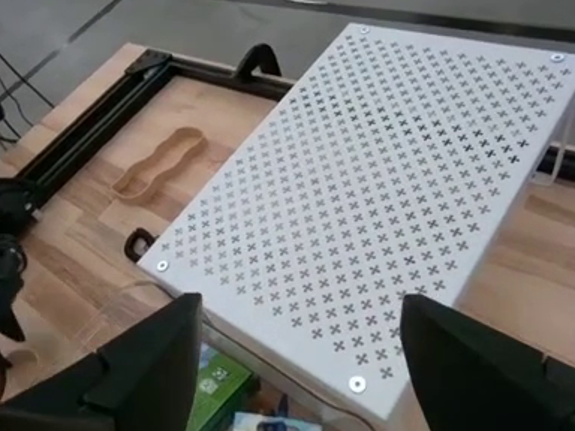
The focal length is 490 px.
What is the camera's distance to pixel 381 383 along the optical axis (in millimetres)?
275

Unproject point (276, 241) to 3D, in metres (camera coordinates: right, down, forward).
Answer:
(-0.009, 0.019, 0.356)

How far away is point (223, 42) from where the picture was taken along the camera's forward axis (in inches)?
99.84

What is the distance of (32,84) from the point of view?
2.799 metres

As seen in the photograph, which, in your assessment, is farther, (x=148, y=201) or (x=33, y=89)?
(x=33, y=89)

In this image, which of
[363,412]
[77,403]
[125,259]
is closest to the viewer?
[77,403]

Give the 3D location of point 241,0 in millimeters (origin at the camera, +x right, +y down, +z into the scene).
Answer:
(-264, -1219, 2772)

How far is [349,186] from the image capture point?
14.71 inches

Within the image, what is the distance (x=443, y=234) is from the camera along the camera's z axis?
0.326 m

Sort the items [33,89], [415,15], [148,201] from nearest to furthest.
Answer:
[148,201] → [415,15] → [33,89]

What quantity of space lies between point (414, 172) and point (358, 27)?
0.201 meters

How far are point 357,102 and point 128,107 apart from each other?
17.54 inches

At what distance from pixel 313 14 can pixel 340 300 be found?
7.950ft

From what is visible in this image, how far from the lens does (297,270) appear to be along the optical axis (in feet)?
1.101

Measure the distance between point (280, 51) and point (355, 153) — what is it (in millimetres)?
2099

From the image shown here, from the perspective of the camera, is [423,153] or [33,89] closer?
[423,153]

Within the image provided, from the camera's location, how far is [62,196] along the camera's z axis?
67.1cm

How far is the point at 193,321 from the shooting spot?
9.5cm

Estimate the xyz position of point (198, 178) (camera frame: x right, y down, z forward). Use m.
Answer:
(-0.116, -0.047, 0.622)

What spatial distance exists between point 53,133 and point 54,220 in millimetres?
195

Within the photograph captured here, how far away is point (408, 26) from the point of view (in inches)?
87.68

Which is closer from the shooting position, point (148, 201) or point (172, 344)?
point (172, 344)

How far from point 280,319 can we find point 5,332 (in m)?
0.353
